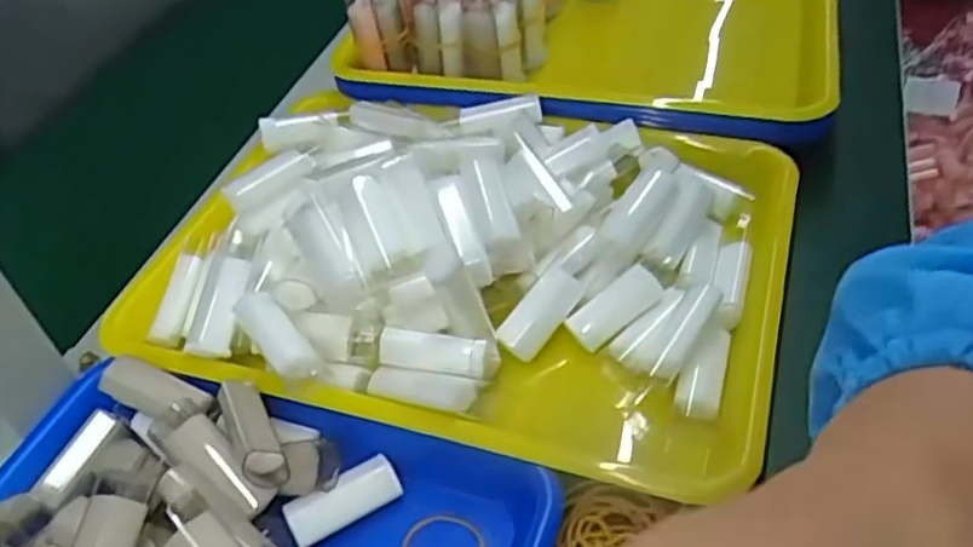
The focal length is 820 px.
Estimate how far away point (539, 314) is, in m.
0.411
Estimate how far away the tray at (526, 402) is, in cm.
45.1
